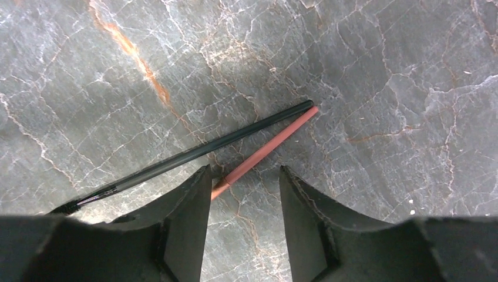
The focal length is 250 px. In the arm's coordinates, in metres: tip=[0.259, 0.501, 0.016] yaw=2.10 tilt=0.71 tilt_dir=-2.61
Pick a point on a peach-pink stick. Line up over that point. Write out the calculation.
Peach-pink stick: pixel (262, 153)
Where the gripper would land: (245, 169)
Offset right in the picture ≈ 0.010 m
Offset up in the picture ≈ 0.011 m
Picture right, in the arm's axes = (cos(yaw), sin(yaw)) = (cos(2.10), sin(2.10)) = (-0.505, 0.863)
Picture up, in the arm's axes = (-sin(yaw), cos(yaw)) = (-0.863, -0.505)
Move = offset right × picture right + offset up × picture up = 0.010 × (-0.505, 0.863) + 0.011 × (-0.863, -0.505) = (-0.015, 0.003) m
Target = tip + move = (0.259, 0.501) + (-0.015, 0.003) = (0.244, 0.504) m
Length of the move = √((-0.015)² + 0.003²) = 0.015 m
Already lined up (within 0.02 m)? 0.015 < 0.02, so yes
